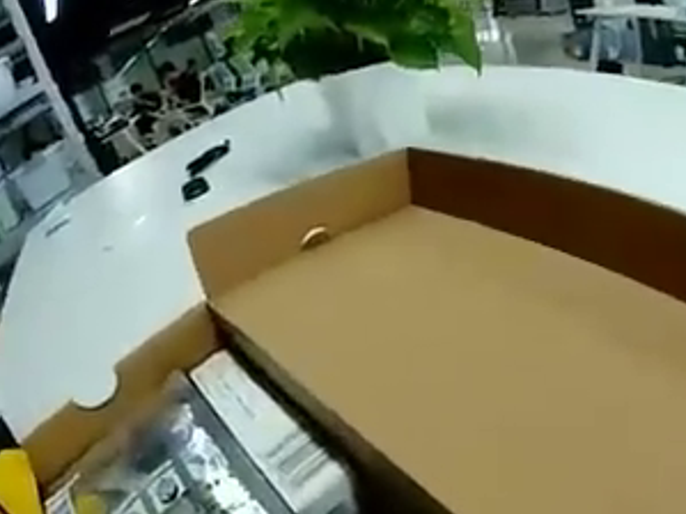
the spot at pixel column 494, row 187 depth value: 10.4 inches.
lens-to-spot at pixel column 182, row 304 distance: 18.3 inches.
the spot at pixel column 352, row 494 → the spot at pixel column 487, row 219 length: 6.9 inches.
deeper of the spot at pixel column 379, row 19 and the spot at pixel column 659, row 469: The spot at pixel column 379, row 19.
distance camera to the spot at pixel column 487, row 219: 10.7 inches.
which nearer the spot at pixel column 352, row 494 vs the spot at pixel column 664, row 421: The spot at pixel column 664, row 421.
